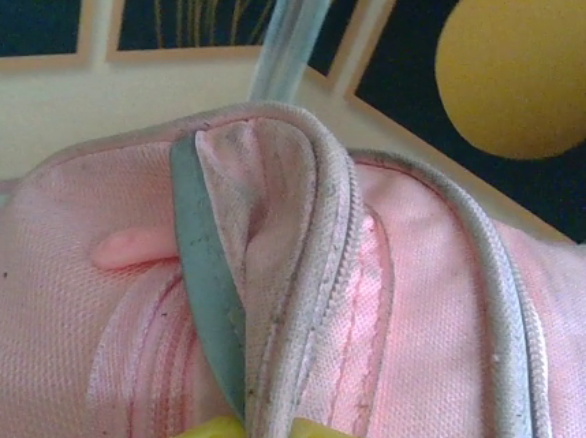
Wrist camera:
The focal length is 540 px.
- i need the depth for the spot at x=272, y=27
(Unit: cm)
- 66.2 cm
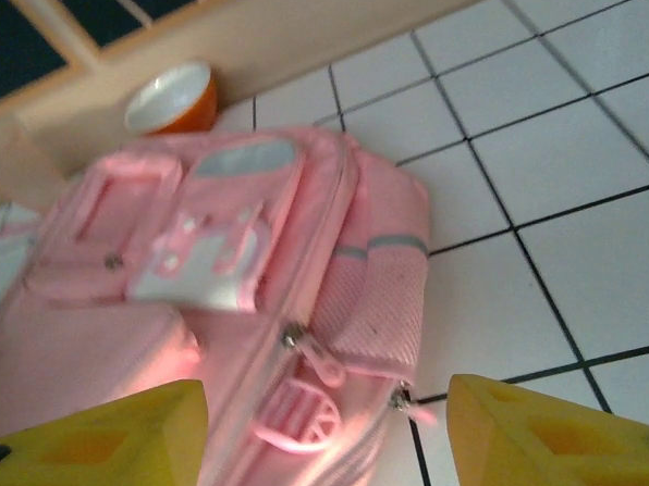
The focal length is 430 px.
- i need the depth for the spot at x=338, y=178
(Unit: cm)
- 30.1 cm
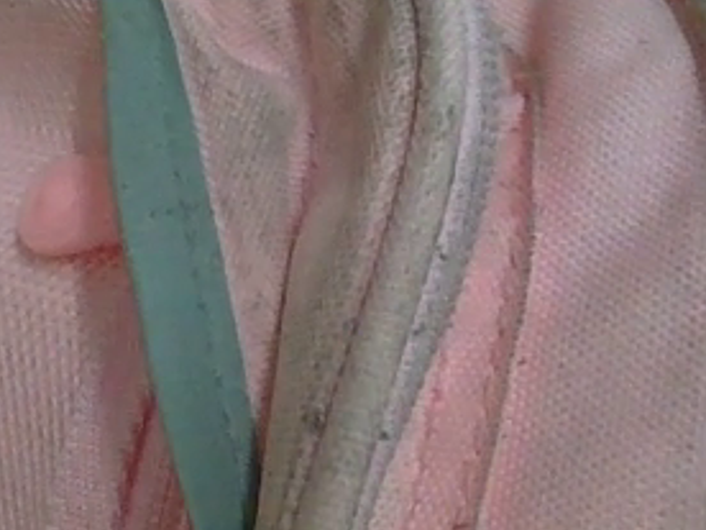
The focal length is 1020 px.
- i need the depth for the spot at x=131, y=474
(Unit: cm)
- 13.3 cm
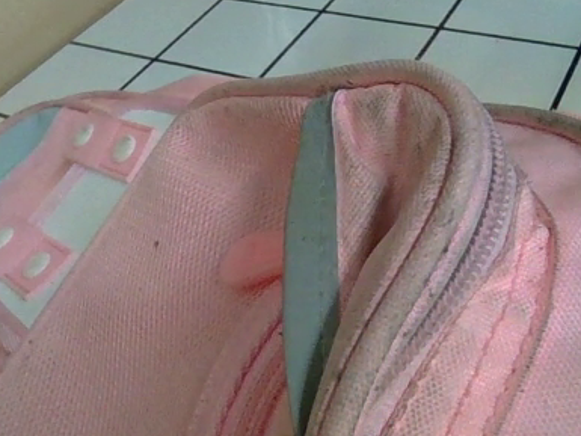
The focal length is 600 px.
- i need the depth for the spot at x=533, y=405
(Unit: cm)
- 9.9 cm
